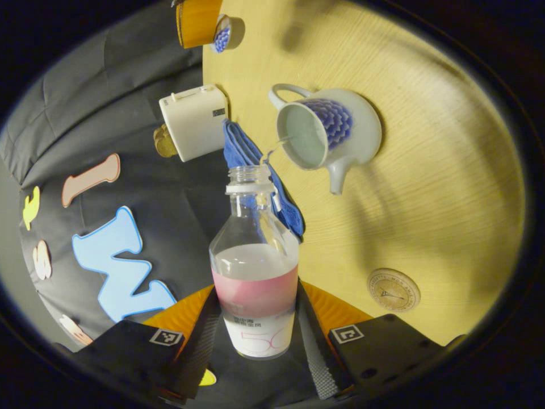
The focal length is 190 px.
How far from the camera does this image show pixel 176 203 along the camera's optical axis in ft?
1.567

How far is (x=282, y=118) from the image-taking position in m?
0.150

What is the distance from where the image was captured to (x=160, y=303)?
0.371 meters

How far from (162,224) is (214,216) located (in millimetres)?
159

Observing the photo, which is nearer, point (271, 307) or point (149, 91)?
point (271, 307)

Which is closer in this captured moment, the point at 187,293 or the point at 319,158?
the point at 319,158

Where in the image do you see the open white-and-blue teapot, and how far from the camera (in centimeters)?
(337, 130), 11.3 centimeters

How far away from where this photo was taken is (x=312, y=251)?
1.226 ft

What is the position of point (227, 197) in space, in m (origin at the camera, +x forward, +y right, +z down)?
(0.526, -0.132, -0.024)

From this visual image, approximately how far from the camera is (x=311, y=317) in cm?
8.4

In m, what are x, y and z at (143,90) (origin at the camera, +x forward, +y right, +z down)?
(0.437, -0.484, -0.519)

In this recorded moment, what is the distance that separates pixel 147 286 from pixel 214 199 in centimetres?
36.5

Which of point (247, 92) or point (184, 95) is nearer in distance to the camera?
point (247, 92)

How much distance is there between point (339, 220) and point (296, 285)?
169 millimetres

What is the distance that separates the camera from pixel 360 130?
12.1 cm

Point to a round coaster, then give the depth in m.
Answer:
[393,289], 0.195 m

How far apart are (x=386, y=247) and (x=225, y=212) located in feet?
1.398

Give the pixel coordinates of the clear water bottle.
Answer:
[255, 267]

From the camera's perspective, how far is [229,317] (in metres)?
0.101

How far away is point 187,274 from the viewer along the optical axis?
42.5 cm
